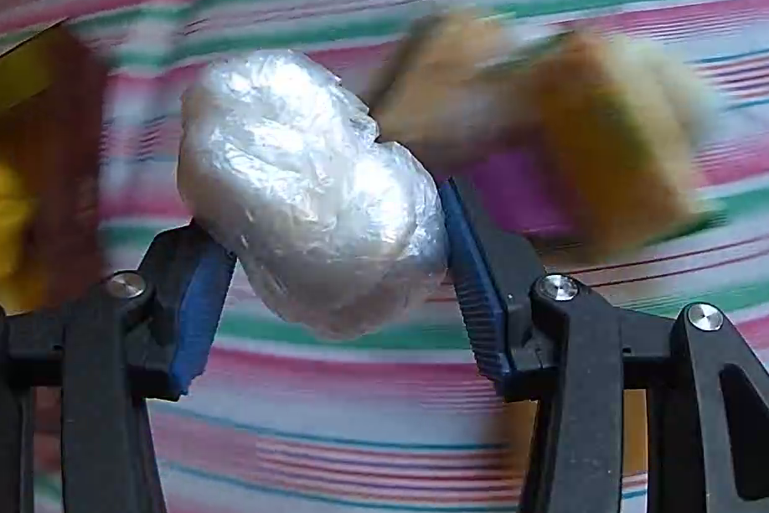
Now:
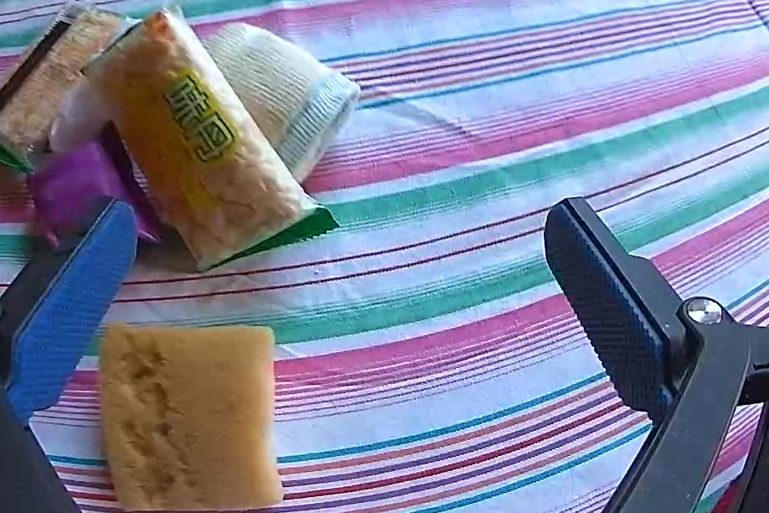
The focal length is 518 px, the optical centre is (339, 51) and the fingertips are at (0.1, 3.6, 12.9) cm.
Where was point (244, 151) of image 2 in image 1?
[655, 158]
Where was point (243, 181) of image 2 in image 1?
[649, 185]
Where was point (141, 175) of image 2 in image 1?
[551, 178]
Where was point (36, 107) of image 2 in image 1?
[424, 107]
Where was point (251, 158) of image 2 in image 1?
[659, 164]
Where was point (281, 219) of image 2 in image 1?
[676, 220]
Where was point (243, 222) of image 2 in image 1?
[645, 222]
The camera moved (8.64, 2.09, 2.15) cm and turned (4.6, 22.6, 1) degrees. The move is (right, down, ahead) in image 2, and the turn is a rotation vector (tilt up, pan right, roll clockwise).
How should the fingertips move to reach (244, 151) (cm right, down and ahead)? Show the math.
In image 1: (655, 158)
Lens distortion: too large to triangulate
Depth: about 18.2 cm
Right of the camera = (x - centre x) * depth / focal length = (244 - 339) * 18.2 / 518 = -3.3 cm
Down from the camera = (y - centre y) * depth / focal length = (151 - 51) * 18.2 / 518 = 3.5 cm
Offset = (right, down, depth) - fingertips = (-3.3, 3.5, 18.2) - (0.1, 3.6, 12.9) = (-3.4, -0.1, 5.3) cm
Is that point where the fingertips would close? no
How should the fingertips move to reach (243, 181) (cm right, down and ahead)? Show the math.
In image 1: (649, 185)
Lens distortion: too large to triangulate
Depth: about 18.0 cm
Right of the camera: about -3.5 cm
Down from the camera: about 4.7 cm
Offset = (right, down, depth) - fingertips = (-3.5, 4.7, 18.0) - (0.1, 3.6, 12.9) = (-3.6, 1.1, 5.1) cm
Is that point where the fingertips would close? no
